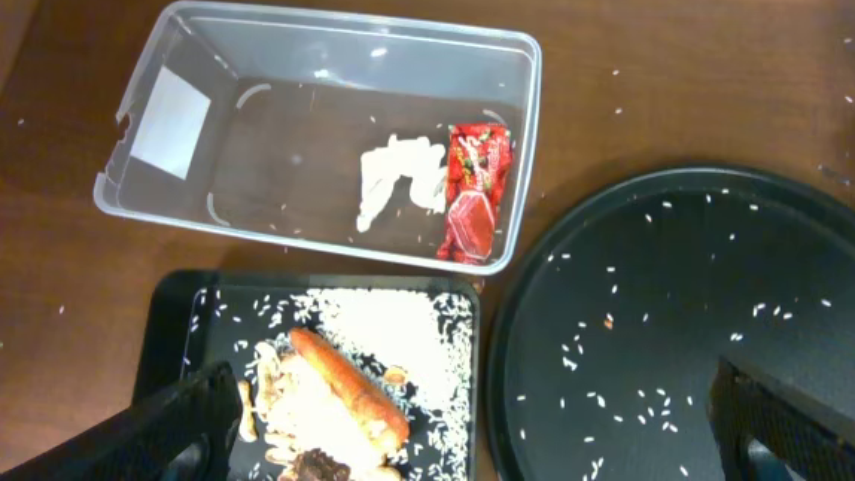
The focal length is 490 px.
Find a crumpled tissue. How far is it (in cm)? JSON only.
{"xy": [391, 182], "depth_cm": 44.6}
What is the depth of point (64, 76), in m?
0.50
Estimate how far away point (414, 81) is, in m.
0.44
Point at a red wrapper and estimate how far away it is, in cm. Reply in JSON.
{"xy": [475, 194], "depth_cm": 41.6}
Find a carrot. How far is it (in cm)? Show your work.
Position in the image: (350, 389)
Opposite edges: (307, 330), (401, 444)
Apparent size = √((401 - 307)² + (444 - 330)²) = 148 px
Real size ≈ 12.1 cm
Distance from the camera = focal length × real size / apparent size = 490 × 12.1 / 148 = 40.1 cm
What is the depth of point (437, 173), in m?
0.44
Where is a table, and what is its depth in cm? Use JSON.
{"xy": [672, 48], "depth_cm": 46.1}
